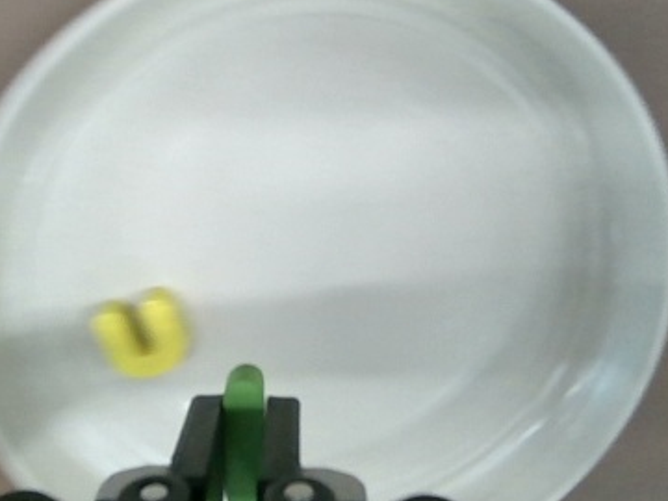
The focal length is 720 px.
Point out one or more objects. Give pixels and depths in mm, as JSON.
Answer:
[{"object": "beige plate", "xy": [589, 197], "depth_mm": 209}]

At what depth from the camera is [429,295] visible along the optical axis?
8.80 inches

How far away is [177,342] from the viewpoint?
210 millimetres

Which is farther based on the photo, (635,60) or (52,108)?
(635,60)

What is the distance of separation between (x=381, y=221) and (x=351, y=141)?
0.03 metres

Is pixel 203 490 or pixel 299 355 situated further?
pixel 299 355

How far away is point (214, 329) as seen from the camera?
0.713ft

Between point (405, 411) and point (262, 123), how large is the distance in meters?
0.10

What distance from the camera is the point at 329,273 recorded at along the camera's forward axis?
21.6 cm

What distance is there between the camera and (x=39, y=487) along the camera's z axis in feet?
0.67

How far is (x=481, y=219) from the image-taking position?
0.22m

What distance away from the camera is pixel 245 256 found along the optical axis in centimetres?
21.0

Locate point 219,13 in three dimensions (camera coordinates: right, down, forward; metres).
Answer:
(-0.029, -0.060, 0.176)

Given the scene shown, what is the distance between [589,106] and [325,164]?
0.238 feet

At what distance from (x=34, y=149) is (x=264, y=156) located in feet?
0.20

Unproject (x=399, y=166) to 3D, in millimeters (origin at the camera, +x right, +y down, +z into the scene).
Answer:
(19, -24, 206)

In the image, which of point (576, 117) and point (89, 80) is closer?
point (89, 80)

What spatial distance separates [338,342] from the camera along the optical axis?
0.23 metres
